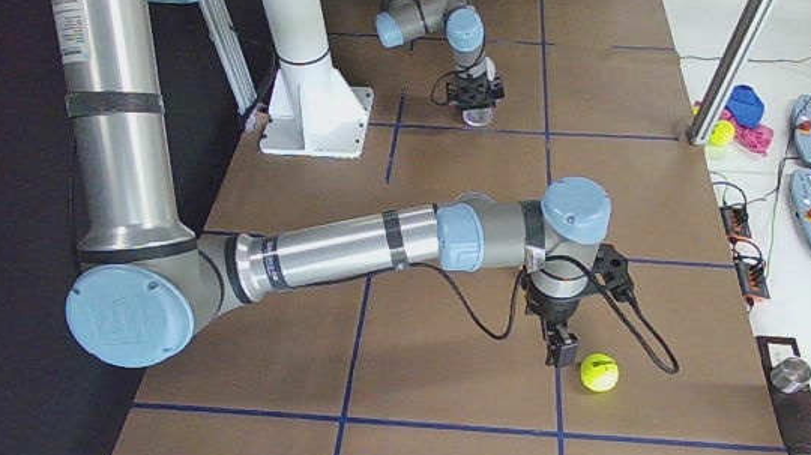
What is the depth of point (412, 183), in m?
1.36
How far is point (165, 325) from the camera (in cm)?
57.2
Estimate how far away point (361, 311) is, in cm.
115.3
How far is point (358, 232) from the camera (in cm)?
73.1
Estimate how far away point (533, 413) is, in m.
1.03
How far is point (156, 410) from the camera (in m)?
1.03
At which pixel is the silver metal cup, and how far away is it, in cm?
(792, 374), 108.2 cm
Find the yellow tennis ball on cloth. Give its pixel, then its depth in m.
(723, 132), 1.551 m
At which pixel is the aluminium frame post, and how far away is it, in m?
(744, 47), 1.202 m
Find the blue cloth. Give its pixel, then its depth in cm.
(745, 105), 164.7 cm
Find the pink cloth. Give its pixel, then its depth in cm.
(760, 137), 158.0 cm
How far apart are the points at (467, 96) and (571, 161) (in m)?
0.32
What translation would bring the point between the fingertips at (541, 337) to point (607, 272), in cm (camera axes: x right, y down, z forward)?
6.7, -10.3, -12.8
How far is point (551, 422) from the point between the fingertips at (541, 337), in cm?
23.8
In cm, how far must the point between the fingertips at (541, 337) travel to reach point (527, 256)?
28.0
